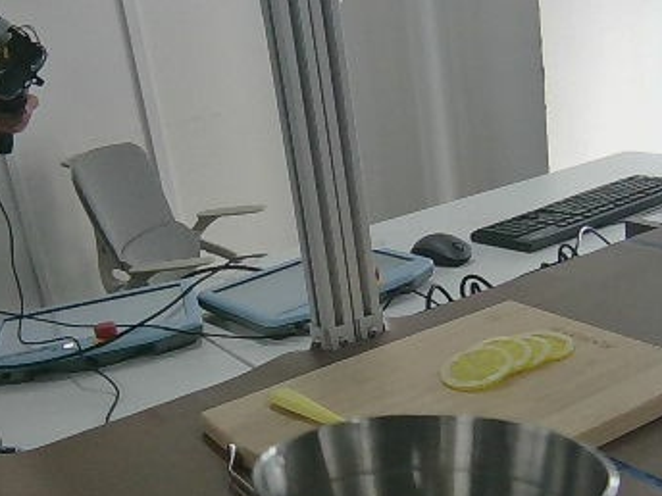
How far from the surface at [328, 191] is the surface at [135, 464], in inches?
Best guess: 11.2 in.
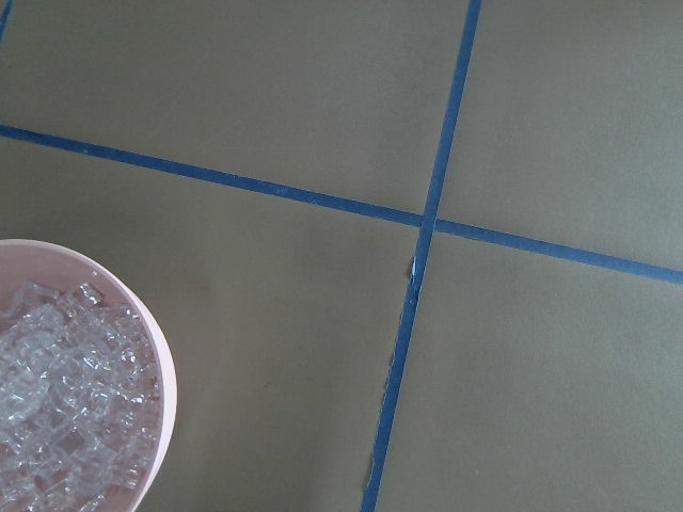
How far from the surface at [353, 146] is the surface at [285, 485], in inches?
Best guess: 10.5 in.
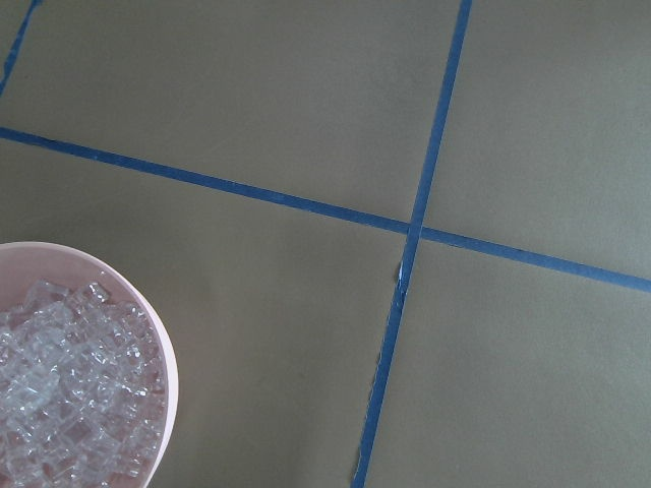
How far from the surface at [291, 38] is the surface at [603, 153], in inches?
Best guess: 11.8 in.
